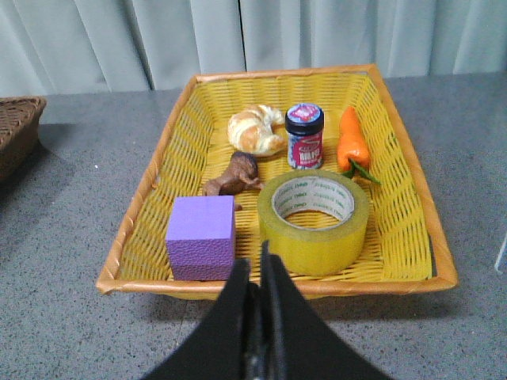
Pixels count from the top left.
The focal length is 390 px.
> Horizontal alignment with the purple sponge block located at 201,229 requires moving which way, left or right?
left
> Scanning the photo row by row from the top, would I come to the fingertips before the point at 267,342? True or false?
True
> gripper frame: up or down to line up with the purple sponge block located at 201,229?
down
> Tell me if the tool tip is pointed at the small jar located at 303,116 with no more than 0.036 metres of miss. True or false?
False
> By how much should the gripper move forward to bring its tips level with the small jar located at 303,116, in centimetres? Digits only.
36.8
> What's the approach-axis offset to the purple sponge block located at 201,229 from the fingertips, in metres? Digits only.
0.215
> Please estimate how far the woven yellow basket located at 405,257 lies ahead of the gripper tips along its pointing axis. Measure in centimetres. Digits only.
21.2
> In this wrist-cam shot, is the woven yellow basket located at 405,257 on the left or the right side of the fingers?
right
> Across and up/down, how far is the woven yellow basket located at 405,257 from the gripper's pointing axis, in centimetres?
right by 13.6, down by 12.0
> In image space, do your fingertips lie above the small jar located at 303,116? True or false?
False
